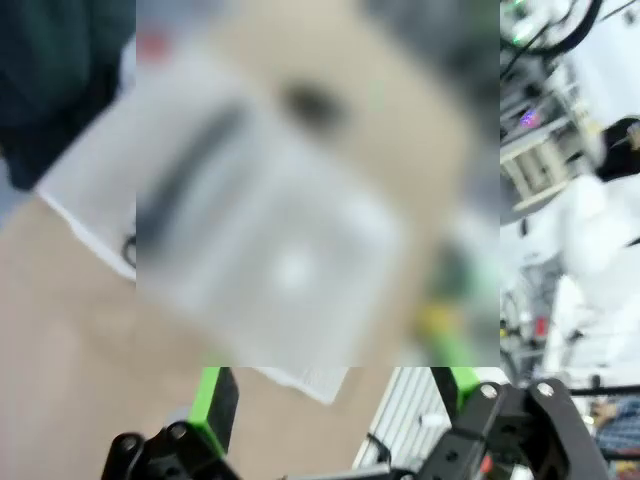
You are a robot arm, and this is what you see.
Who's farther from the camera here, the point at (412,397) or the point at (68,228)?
The point at (412,397)

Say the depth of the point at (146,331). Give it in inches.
15.8 inches

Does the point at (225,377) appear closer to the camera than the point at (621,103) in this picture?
Yes

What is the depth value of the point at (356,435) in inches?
19.9 inches

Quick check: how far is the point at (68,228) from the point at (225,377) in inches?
15.0 inches

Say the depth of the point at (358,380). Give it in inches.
20.9 inches

